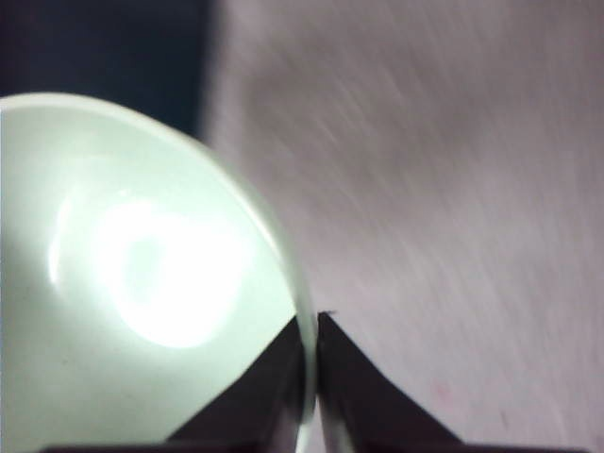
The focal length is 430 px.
Question: Compute the depth difference, the point at x=421, y=385 minus the point at x=30, y=214.
(a) 15.3 inches
(b) 4.6 inches
(c) 8.4 inches
Answer: b

Question: Compute the depth difference, the point at x=545, y=341 minus the point at x=10, y=196.
(a) 4.2 inches
(b) 2.9 inches
Answer: a

Question: Compute the depth difference, the point at x=200, y=105 minus the point at x=180, y=173.
(a) 3.4 inches
(b) 4.8 inches
Answer: b

Question: What's the distance to the point at x=335, y=25 from the camera position?
(a) 16.6 inches
(b) 5.3 inches
(c) 9.3 inches
(d) 29.4 inches
Answer: c

Question: What is the distance between the point at x=10, y=196 and the point at x=200, y=105, measured point to point?
(a) 26.2 inches
(b) 12.1 inches
(c) 2.6 inches
(d) 5.6 inches
Answer: d

Question: need distance the point at x=335, y=25 to the point at x=180, y=173
(a) 5.9 inches
(b) 3.2 inches
Answer: a

